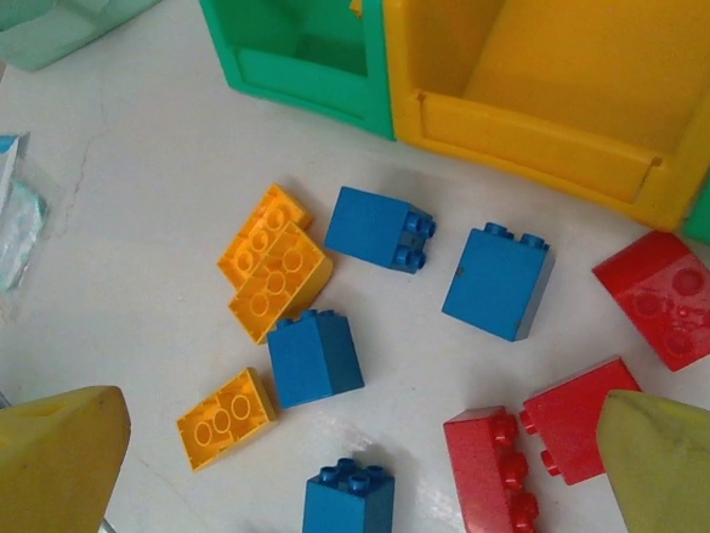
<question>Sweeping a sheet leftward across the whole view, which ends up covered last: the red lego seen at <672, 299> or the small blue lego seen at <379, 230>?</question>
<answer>The small blue lego.</answer>
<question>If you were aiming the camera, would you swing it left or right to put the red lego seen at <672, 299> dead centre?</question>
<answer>Right.</answer>
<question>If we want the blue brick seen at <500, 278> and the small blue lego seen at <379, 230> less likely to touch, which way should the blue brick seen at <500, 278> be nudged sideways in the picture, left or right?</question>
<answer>Right.</answer>
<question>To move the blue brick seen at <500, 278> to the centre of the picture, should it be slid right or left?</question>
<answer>Left.</answer>
